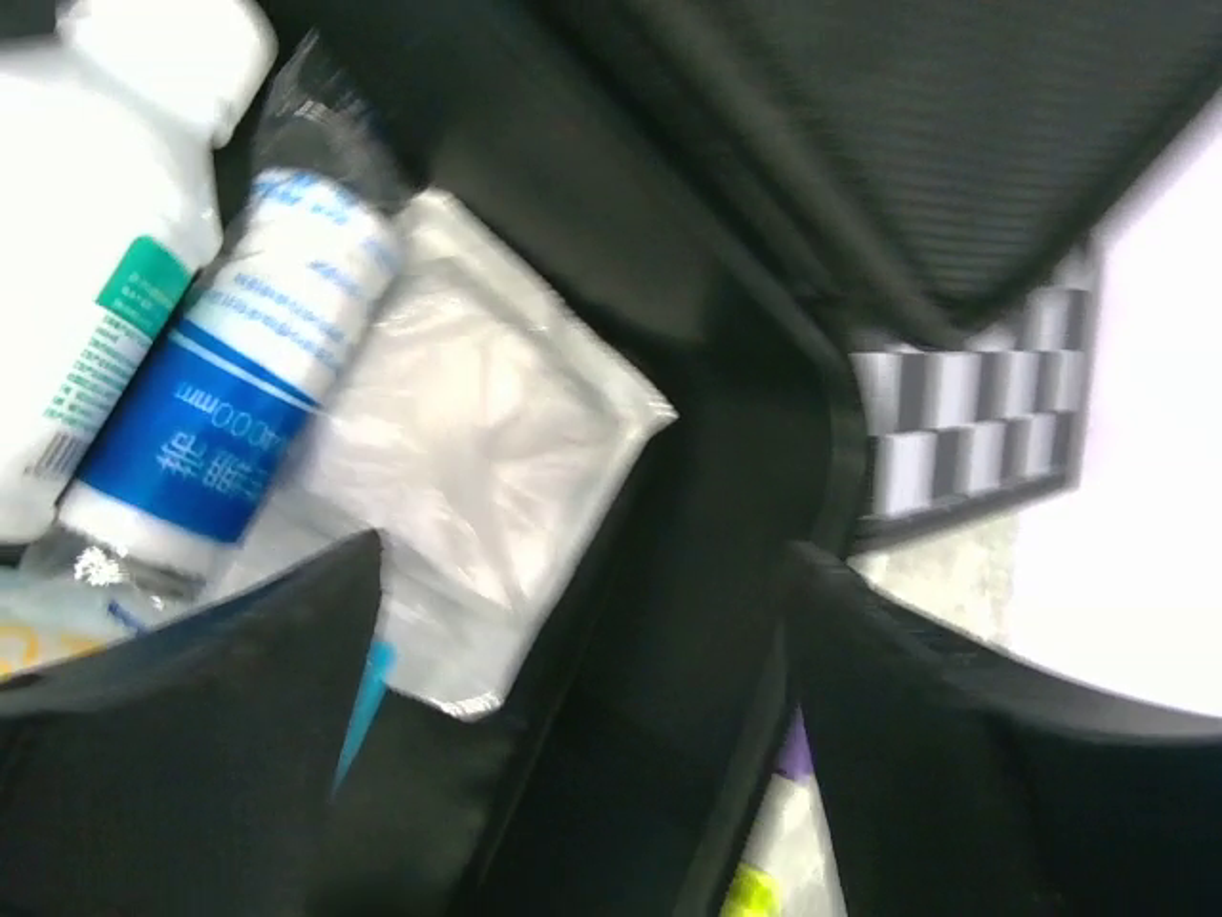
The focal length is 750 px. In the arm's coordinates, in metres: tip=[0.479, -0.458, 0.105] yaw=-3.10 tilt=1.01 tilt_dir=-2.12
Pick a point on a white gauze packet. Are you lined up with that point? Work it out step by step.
White gauze packet: at (485, 428)
Going straight down, the gripper lands at: (437, 513)
Offset right in the picture ≈ 0.014 m
Offset up in the picture ≈ 0.022 m
Picture right, in the arm's axes = (cos(yaw), sin(yaw)) = (cos(-3.10), sin(-3.10)) = (-0.999, -0.042)
Picture up, in the arm's axes = (-sin(yaw), cos(yaw)) = (0.042, -0.999)
Move = offset right × picture right + offset up × picture up = 0.014 × (-0.999, -0.042) + 0.022 × (0.042, -0.999) = (-0.013, -0.023) m
Target = tip + move = (0.479, -0.458) + (-0.013, -0.023) = (0.466, -0.481) m
Length of the move = √((-0.013)² + (-0.023)²) = 0.026 m
Lined up (within 0.02 m)? 0.026 ≥ 0.02, so no
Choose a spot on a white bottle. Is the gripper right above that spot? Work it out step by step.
White bottle: at (117, 113)
Going straight down, the gripper lands at: (437, 513)
Offset right in the picture ≈ -0.071 m
Offset up in the picture ≈ 0.075 m
Picture right, in the arm's axes = (cos(yaw), sin(yaw)) = (cos(-3.10), sin(-3.10)) = (-0.999, -0.042)
Picture up, in the arm's axes = (-sin(yaw), cos(yaw)) = (0.042, -0.999)
Move = offset right × picture right + offset up × picture up = -0.071 × (-0.999, -0.042) + 0.075 × (0.042, -0.999) = (0.074, -0.072) m
Target = tip + move = (0.479, -0.458) + (0.074, -0.072) = (0.553, -0.530) m
Length of the move = √(0.074² + (-0.072)²) = 0.103 m
Lined up (within 0.02 m)? 0.103 ≥ 0.02, so no
